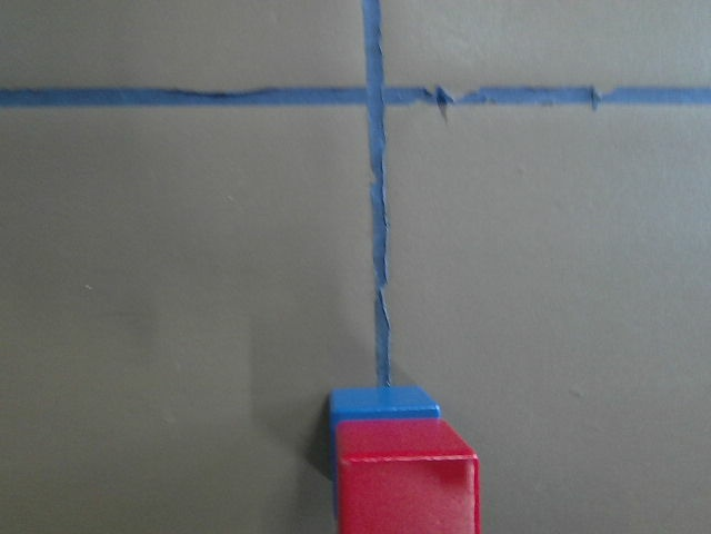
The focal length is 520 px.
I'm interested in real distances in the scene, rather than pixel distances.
Question: How far is the spot at <21, 186> located from the spot at <137, 31>?
Answer: The distance is about 10.3 cm.

Question: Estimate how far from the lens the spot at <137, 31> is.
Answer: The spot at <137, 31> sits about 27.8 cm away.

Question: Estimate the true distance between the spot at <241, 132> and the spot at <532, 73>.
Answer: 16.6 cm or so.

Question: How distant is the spot at <177, 428> from the spot at <120, 398>?
Answer: About 3.3 cm, straight-line.

Question: Depth reading at the spot at <532, 73>?
Answer: Looks like 29.2 cm.

Question: How far is the spot at <21, 186> from where the picture was taken?
Answer: It's roughly 27.1 cm from the lens.

Question: Estimate depth: the spot at <177, 428>.
Answer: Approximately 27.1 cm.

